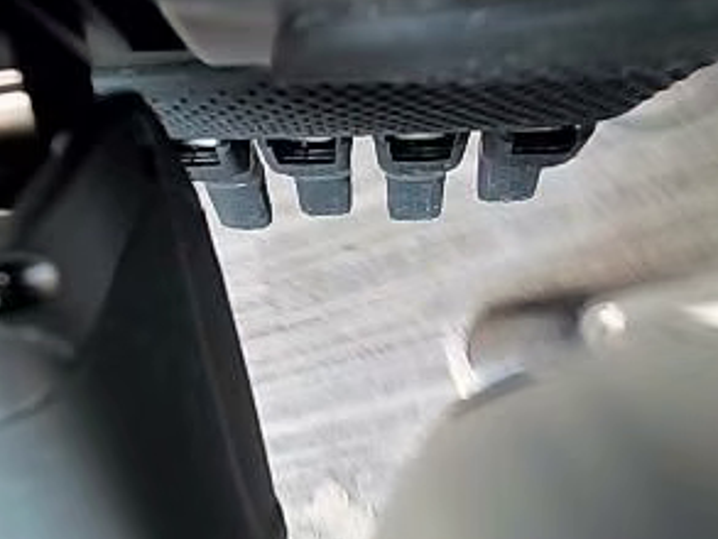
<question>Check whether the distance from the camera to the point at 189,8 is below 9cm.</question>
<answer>Yes</answer>
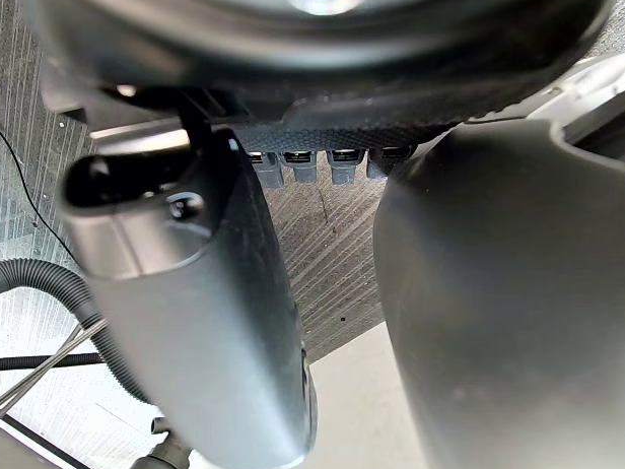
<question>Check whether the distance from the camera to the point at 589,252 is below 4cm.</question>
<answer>No</answer>
